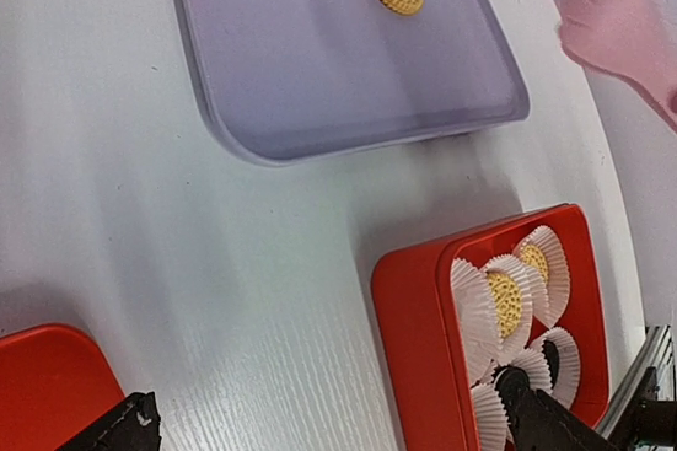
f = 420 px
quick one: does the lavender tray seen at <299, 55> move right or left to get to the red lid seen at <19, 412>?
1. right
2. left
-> 2
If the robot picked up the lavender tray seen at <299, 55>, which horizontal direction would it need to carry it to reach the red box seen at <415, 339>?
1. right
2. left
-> 1
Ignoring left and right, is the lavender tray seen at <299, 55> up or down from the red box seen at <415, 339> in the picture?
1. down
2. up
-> 2
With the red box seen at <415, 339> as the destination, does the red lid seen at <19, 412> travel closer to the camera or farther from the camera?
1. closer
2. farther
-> 2
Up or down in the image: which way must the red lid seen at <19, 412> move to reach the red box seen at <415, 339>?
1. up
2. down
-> 1
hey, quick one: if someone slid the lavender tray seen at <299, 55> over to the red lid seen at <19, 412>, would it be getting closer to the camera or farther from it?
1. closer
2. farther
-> 1
